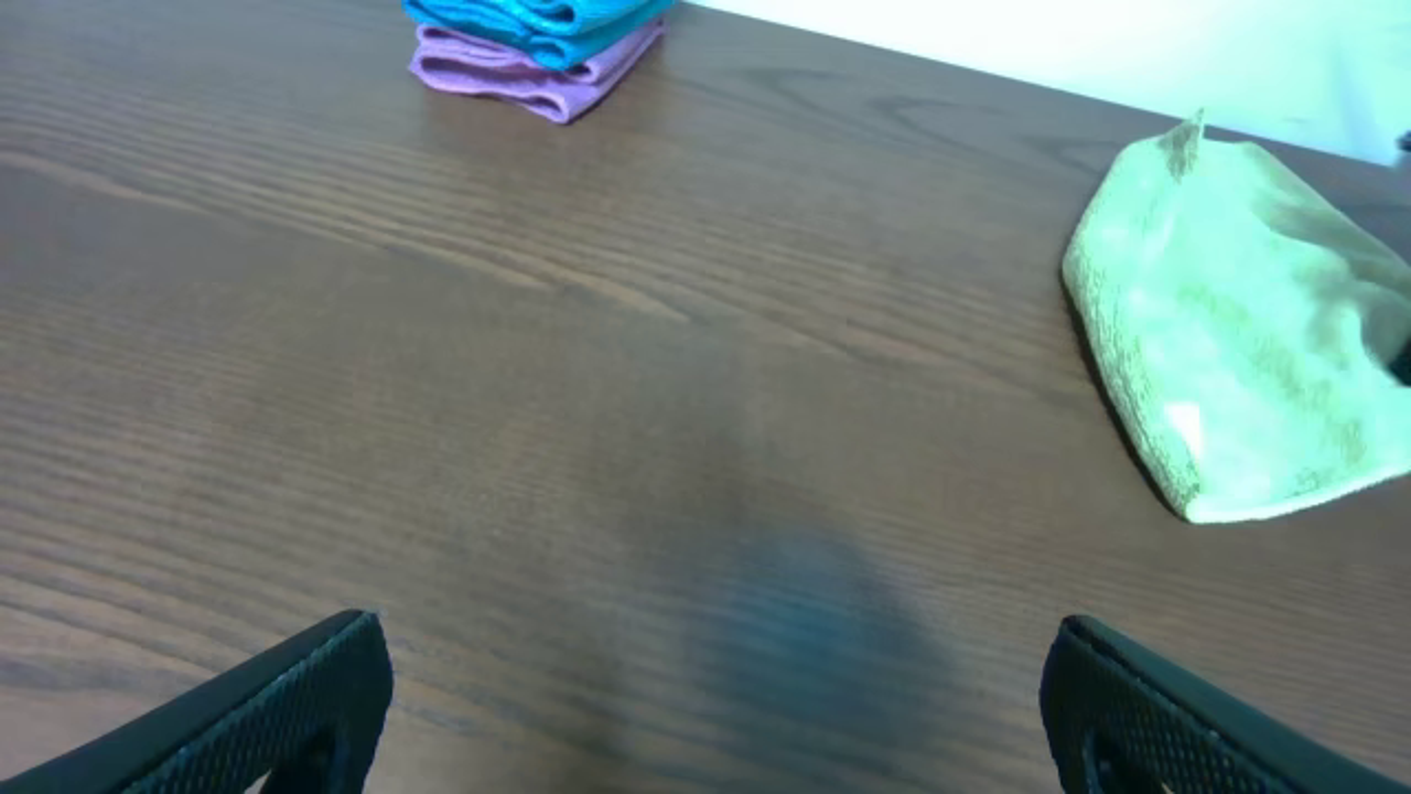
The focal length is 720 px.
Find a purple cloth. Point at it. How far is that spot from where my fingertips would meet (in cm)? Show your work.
Where the fingertips would meet: at (703, 651), depth ≈ 9.5 cm
Purple cloth: at (464, 65), depth ≈ 40.6 cm
Forward = object depth - fingertip depth = 40.6 - 9.5 = 31.1 cm
Right of the fingertips ≈ -14.0 cm
Down from the fingertips ≈ -22.4 cm
Distance = sqrt(forward^2 + right^2 + down^2) = sqrt(31.1^2 + (-14.0)^2 + (-22.4)^2) = 40.8 cm
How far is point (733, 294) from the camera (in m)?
0.337
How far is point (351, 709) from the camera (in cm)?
8.7
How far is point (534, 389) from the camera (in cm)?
28.1
